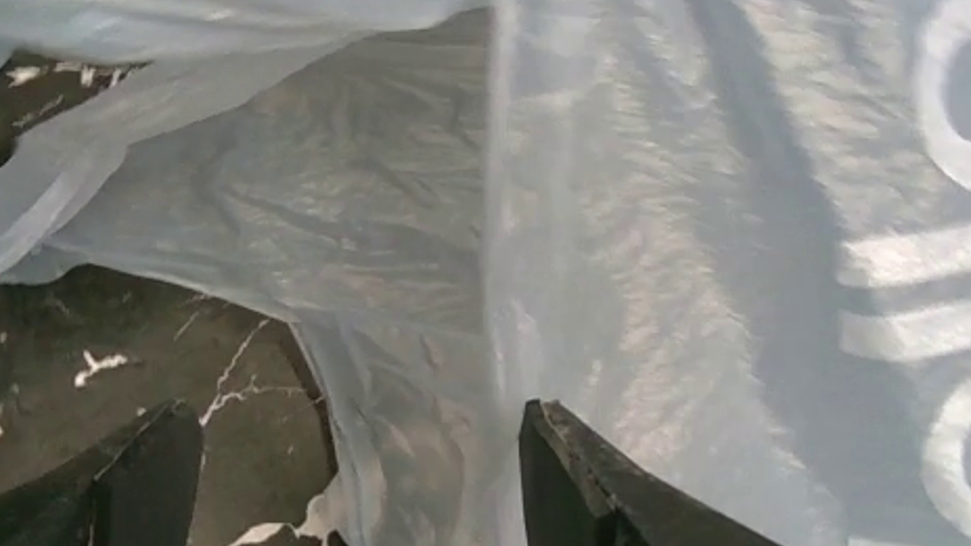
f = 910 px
**L/R offset to the trash bag at (x=710, y=118) from the tips? Roughly is fine. Tell me briefly.**
From here, 85 mm to the right.

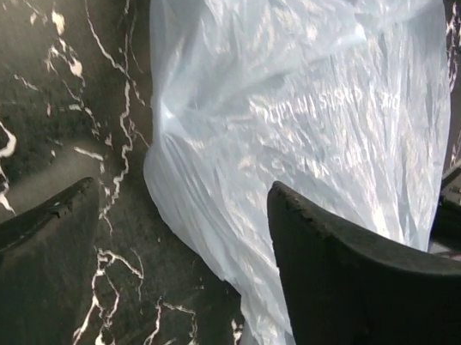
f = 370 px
**L/R offset to the trash bag at (x=299, y=49) from the tips? Roughly is fine. Tell me briefly.**
From here, 60 mm to the right.

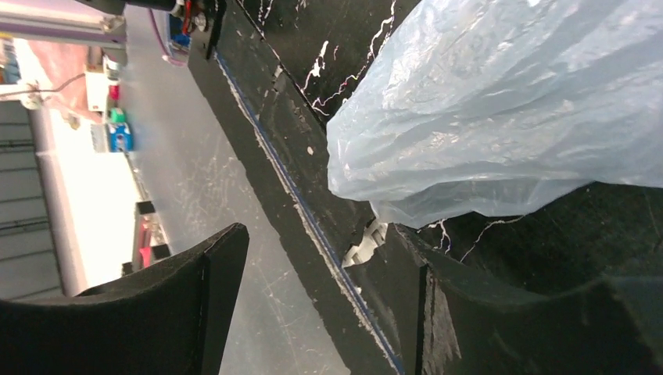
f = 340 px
**L/R offset to the trash bag at (x=500, y=112) from the tips? Roughly is fine. Tell me briefly.**
From here, 59 mm to the right.

